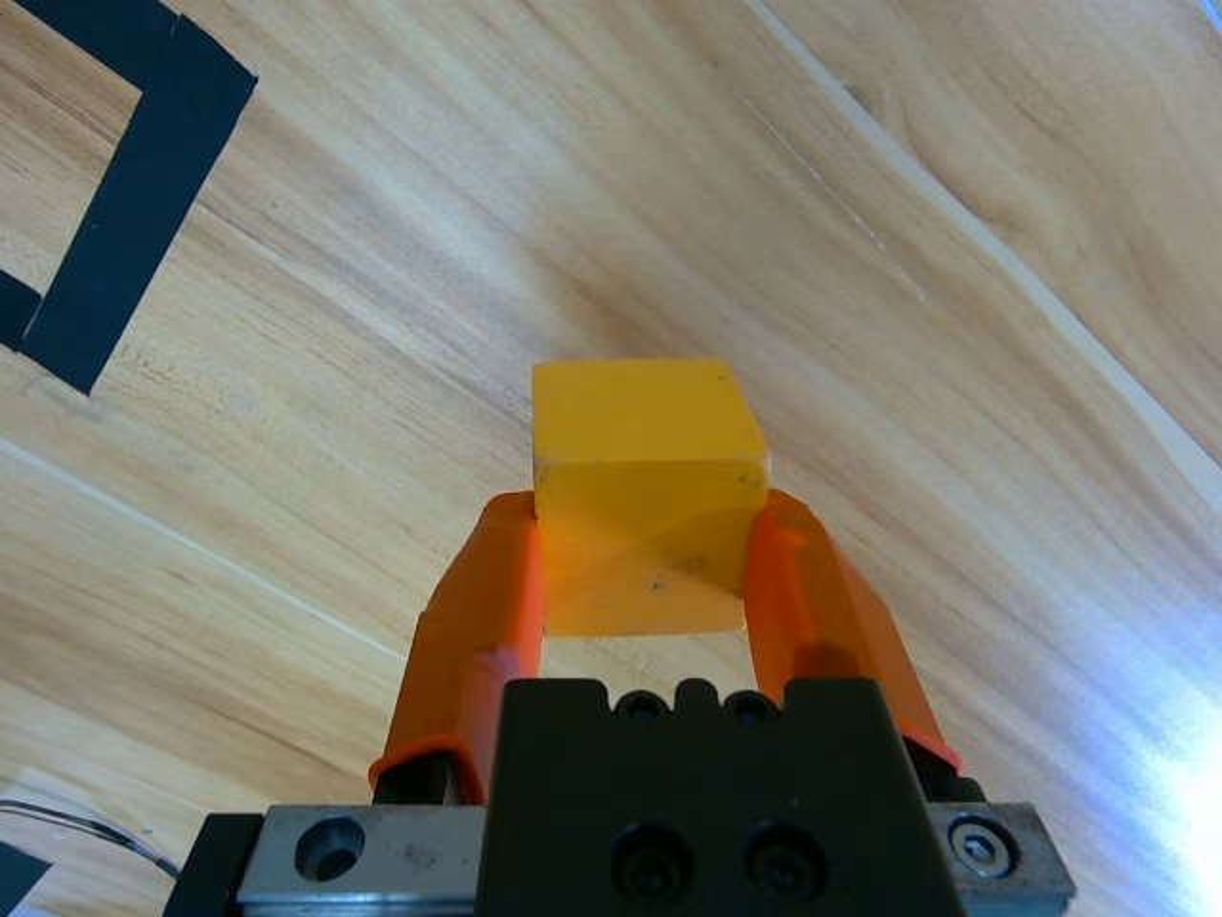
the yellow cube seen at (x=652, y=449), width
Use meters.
0.040
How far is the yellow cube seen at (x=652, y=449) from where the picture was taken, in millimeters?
128
